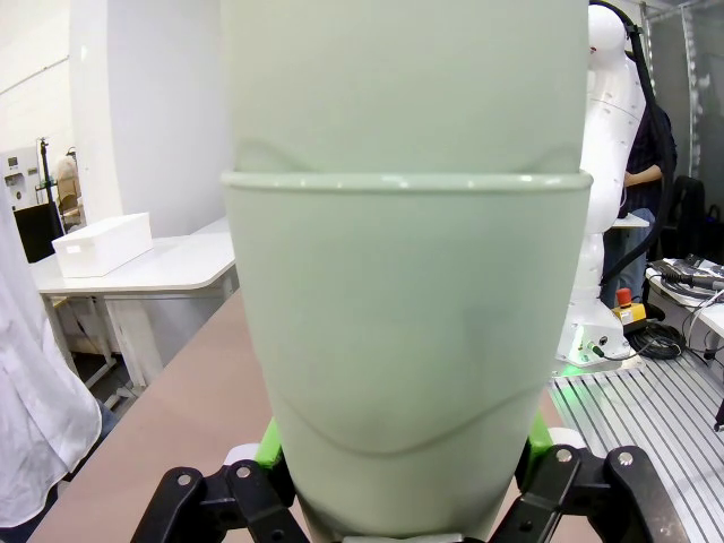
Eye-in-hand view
* **the point at (595, 270) depth (from camera):** 744 mm.
* **nearer of the point at (155, 75) and the point at (417, 208):** The point at (417, 208).
* **the point at (91, 473) observed depth:** 393 mm.
* **foreground pick, the point at (697, 358) vs the point at (289, 217):** The point at (289, 217).
* **the point at (517, 467) distance from lens:** 108 mm.
* **Euclidean the point at (595, 270)–the point at (289, 217):** 835 mm.
* **dist the point at (697, 358) to the point at (91, 473):** 1188 mm.
